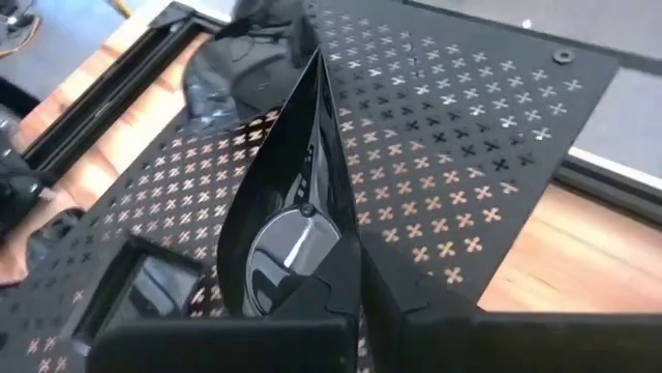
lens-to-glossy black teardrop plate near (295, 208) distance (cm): 12.3
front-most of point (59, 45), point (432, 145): point (432, 145)
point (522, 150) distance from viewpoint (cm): 15.7
